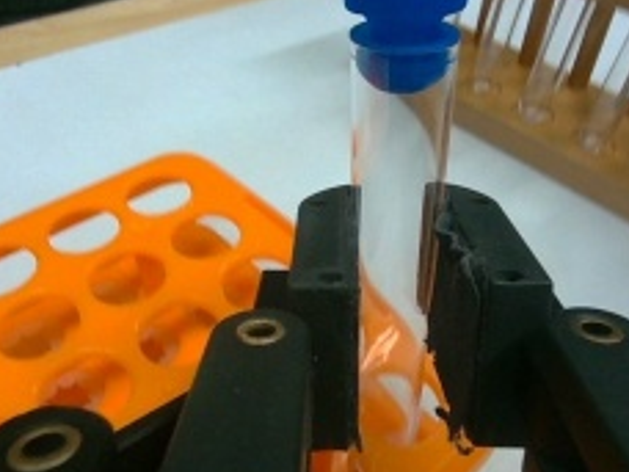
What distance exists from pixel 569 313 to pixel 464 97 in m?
0.223

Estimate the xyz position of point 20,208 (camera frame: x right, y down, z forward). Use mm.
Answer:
(-115, -11, 237)

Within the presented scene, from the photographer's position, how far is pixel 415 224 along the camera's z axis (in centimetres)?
7.9

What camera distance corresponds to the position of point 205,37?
350 millimetres

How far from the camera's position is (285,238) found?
0.513 ft

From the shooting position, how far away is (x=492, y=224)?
88mm

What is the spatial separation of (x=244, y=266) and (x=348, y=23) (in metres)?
0.263

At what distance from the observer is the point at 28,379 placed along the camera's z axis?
0.126 meters

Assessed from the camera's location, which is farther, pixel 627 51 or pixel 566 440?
pixel 627 51

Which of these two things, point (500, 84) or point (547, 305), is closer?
point (547, 305)

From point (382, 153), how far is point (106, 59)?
0.295 meters

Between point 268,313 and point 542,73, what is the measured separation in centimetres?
23.5

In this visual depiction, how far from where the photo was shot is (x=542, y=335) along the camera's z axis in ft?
0.240

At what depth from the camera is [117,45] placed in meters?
0.341

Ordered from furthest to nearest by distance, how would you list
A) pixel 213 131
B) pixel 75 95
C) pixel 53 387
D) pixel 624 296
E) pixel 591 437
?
1. pixel 75 95
2. pixel 213 131
3. pixel 624 296
4. pixel 53 387
5. pixel 591 437

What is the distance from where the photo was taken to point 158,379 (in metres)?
0.127

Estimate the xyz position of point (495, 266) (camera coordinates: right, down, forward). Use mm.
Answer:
(23, 4, 77)
